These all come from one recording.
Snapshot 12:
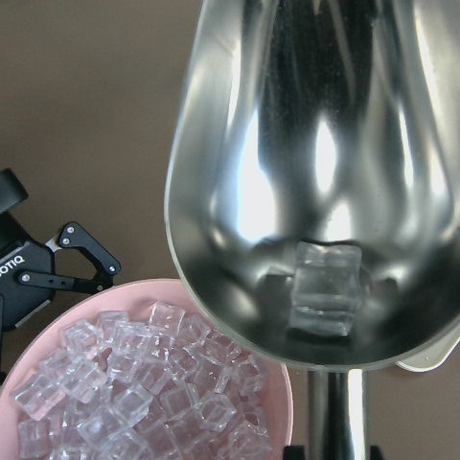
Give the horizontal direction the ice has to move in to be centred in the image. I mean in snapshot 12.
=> left
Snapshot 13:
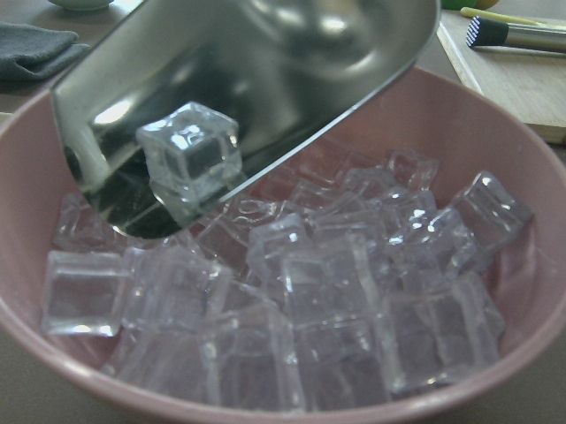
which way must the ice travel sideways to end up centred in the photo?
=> right
